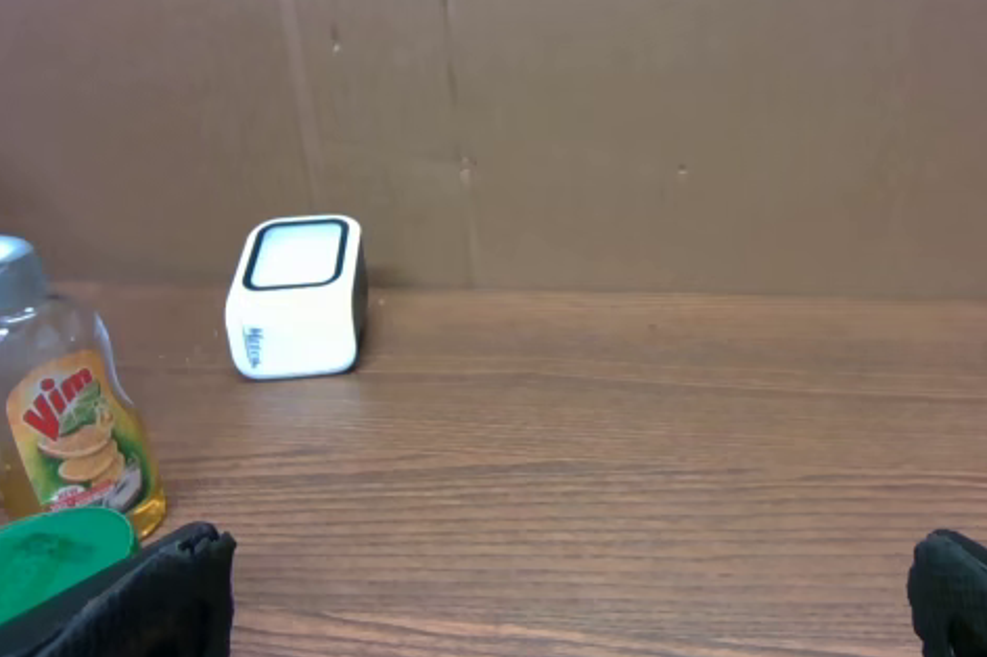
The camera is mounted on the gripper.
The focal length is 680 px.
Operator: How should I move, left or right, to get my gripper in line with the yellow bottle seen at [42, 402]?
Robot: I'm going with left.
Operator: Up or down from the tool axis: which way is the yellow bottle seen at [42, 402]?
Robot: Move the gripper down.
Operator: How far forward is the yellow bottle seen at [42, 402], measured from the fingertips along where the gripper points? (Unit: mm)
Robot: Estimated 185 millimetres.
